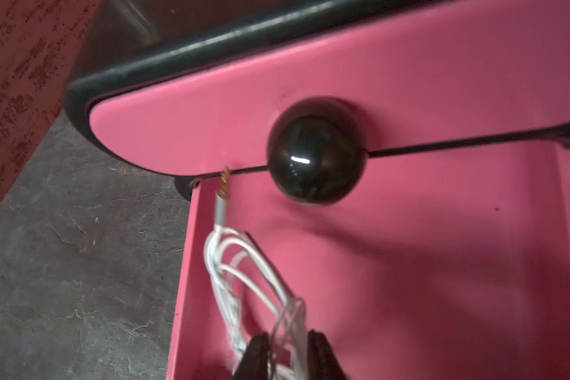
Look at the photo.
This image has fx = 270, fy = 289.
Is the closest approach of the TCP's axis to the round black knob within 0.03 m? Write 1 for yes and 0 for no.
0
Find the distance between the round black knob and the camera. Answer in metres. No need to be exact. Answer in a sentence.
In this image, the depth of the round black knob is roughly 0.07 m.
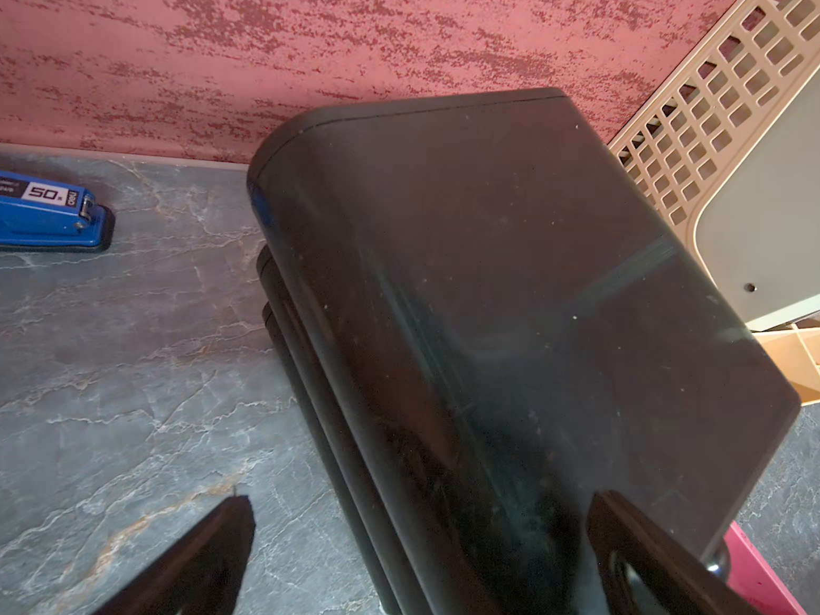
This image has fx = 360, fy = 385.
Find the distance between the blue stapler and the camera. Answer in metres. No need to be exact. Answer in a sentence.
In this image, the depth of the blue stapler is roughly 0.24 m.
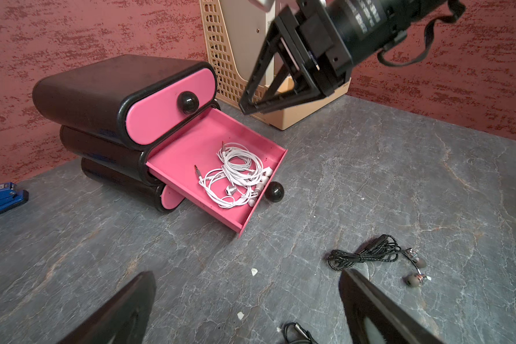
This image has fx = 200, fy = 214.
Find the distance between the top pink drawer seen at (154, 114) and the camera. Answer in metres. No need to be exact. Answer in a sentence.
In this image, the depth of the top pink drawer is roughly 0.25 m.
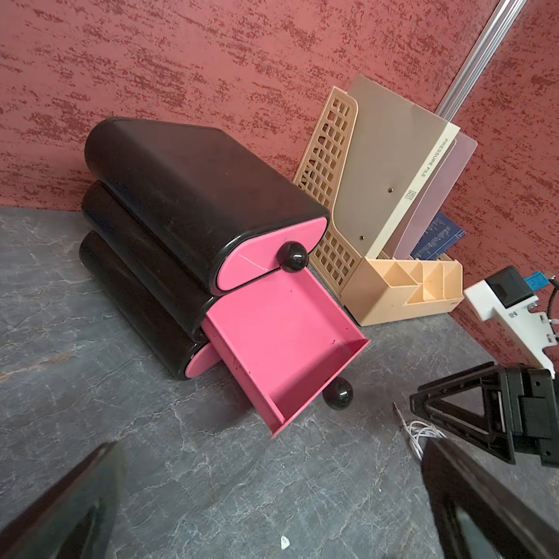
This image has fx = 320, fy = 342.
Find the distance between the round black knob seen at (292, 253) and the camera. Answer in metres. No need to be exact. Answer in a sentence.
In this image, the depth of the round black knob seen at (292, 253) is roughly 0.30 m.
